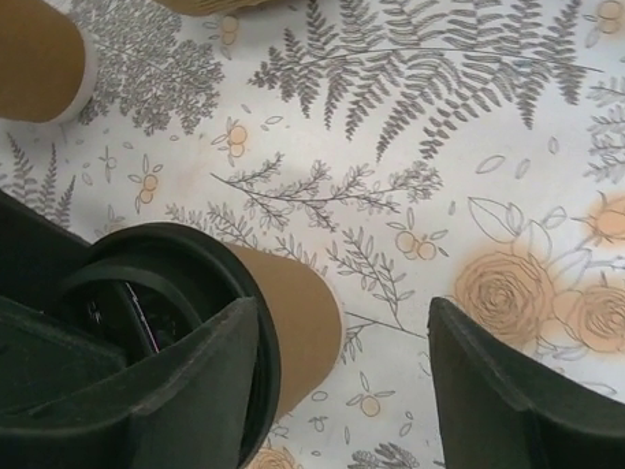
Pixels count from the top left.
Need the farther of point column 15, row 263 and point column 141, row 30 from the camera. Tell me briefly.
I think point column 141, row 30.
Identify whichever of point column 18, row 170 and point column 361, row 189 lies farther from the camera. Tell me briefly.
point column 18, row 170
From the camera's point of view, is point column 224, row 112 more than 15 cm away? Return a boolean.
True
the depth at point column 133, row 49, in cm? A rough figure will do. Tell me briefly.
It's 32 cm away.
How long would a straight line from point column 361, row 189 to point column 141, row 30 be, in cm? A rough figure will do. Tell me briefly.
I'd say 17 cm.
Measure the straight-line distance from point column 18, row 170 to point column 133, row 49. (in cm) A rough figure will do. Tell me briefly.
That's roughly 11 cm.
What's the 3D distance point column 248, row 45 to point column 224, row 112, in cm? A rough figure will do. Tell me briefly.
Straight line: 4 cm.
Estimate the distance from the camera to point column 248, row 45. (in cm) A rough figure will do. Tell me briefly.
About 28 cm.
